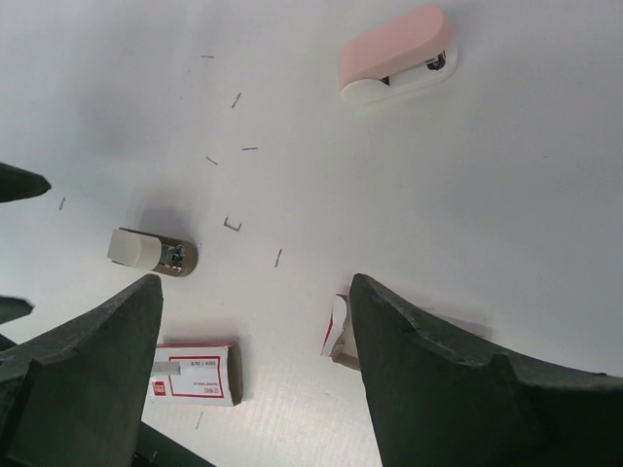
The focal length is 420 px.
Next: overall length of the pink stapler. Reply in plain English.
I'd say 6.0 centimetres.
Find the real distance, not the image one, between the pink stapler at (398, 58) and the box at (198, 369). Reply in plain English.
I'd say 21.7 centimetres.
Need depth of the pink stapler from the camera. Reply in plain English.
Around 21.9 centimetres.
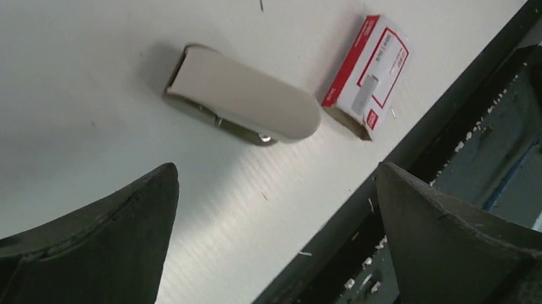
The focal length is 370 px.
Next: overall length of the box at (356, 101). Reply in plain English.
I'd say 6.7 centimetres.
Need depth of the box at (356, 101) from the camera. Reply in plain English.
Around 21.1 centimetres.
